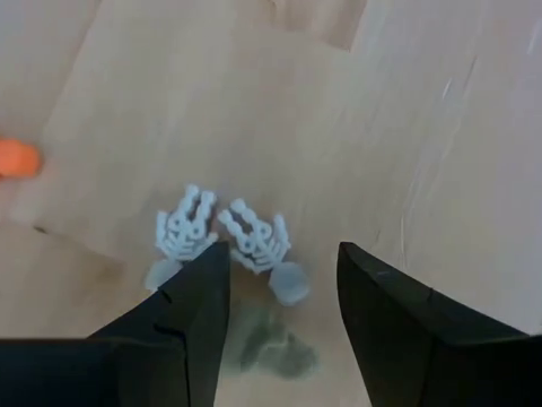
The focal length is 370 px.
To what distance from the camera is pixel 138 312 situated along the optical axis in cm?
6.5

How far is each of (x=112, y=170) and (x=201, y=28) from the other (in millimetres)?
57

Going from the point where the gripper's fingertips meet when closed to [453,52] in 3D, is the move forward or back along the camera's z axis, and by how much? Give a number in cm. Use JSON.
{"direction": "forward", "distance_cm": 1.9}

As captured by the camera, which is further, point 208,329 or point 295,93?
point 295,93

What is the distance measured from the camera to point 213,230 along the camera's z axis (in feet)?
0.382

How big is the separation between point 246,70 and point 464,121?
7.6cm

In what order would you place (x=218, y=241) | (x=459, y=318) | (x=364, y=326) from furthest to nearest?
(x=218, y=241)
(x=364, y=326)
(x=459, y=318)

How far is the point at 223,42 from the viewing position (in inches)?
4.91

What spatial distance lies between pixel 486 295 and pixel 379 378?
0.061m

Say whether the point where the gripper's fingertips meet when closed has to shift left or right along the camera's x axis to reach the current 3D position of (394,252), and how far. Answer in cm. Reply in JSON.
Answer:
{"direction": "right", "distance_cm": 3.4}

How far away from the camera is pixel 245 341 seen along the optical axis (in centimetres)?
11.4

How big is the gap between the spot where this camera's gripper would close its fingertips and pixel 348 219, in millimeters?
25

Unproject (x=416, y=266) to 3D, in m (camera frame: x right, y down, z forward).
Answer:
(0.047, 0.020, 0.120)

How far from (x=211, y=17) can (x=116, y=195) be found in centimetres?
6.9

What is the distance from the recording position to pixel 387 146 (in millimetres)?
124

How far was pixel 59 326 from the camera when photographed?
0.113m

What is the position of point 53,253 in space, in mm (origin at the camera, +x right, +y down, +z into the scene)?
(-70, 16, 115)

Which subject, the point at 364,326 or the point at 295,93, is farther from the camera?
the point at 295,93

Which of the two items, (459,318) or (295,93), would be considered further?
(295,93)

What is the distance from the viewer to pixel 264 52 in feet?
0.410

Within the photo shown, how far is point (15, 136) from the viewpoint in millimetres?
118

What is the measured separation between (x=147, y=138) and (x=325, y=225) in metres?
0.065

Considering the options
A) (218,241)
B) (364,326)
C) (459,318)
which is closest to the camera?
(459,318)

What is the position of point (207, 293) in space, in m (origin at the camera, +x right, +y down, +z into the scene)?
(-0.013, 0.018, 0.073)

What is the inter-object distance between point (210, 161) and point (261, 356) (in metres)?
0.064

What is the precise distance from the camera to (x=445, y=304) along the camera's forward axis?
0.071 meters

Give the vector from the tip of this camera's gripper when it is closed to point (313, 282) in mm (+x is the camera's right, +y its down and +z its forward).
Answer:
(8, 7, 9)
